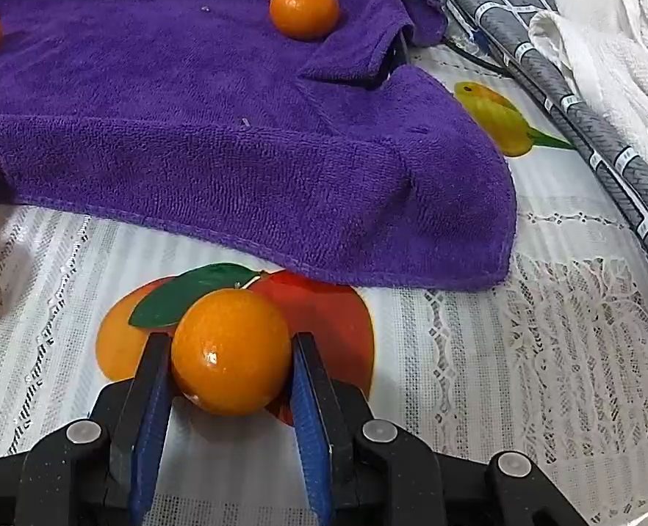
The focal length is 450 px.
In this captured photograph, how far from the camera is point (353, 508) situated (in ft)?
0.227

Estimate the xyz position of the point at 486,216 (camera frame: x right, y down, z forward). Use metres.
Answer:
(0.055, -0.015, 0.145)

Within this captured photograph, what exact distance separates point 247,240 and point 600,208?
166 millimetres

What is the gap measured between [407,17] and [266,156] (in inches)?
5.16

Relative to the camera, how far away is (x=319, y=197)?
13.4 centimetres

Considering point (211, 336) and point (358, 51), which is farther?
point (358, 51)

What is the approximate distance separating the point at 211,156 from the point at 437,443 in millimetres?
108

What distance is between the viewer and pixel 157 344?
10.5 cm

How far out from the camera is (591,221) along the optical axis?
0.181 metres

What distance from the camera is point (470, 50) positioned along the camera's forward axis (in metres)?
0.267

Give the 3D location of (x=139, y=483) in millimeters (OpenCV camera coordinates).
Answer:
(-30, 39, 67)

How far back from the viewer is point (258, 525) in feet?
0.331

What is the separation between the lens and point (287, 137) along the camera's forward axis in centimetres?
13.0

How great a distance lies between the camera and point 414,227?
14.0 centimetres

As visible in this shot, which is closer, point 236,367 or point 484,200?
point 236,367

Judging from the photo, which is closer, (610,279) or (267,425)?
(267,425)

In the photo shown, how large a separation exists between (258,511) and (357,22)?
23.7cm
